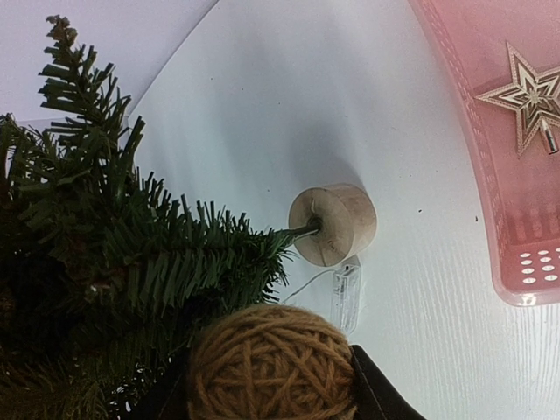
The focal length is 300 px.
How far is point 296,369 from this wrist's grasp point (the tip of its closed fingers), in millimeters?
24

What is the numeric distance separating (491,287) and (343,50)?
26.6 cm

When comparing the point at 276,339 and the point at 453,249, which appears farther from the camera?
the point at 453,249

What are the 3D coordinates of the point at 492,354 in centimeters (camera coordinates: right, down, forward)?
(20.4, 13.5, 20.7)

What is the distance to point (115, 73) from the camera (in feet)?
1.717

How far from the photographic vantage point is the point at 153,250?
9.2cm

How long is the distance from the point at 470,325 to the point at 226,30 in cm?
48.1

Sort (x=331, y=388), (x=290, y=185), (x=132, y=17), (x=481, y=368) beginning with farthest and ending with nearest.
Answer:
1. (x=132, y=17)
2. (x=290, y=185)
3. (x=481, y=368)
4. (x=331, y=388)

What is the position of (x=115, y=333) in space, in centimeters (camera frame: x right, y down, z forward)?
(-6.2, 4.8, 10.0)

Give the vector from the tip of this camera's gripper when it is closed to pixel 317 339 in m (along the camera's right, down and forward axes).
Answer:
(0.013, -0.016, -0.015)

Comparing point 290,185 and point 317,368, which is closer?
point 317,368

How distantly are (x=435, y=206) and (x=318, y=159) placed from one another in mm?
134

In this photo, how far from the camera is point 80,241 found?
7.4cm

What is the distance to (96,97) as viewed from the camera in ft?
0.291

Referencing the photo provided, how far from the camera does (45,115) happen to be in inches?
21.34

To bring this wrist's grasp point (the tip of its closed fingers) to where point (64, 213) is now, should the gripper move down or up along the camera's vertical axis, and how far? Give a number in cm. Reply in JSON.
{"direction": "up", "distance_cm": 5.1}

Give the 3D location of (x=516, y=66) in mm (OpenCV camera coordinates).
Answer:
(191, -113, 164)

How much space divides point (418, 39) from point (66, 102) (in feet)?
0.880

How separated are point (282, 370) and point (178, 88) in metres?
0.534

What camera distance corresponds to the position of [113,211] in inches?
3.34

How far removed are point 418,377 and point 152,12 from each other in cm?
63.8

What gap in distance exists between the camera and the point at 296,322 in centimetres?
8.2

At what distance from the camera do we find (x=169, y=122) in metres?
0.539

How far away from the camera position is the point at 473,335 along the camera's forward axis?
221 mm

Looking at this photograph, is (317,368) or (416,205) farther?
(416,205)

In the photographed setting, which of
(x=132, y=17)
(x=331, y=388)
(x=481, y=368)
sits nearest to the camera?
(x=331, y=388)

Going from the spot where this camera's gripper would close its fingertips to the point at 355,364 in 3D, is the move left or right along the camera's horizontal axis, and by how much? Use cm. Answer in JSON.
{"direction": "right", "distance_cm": 2.5}
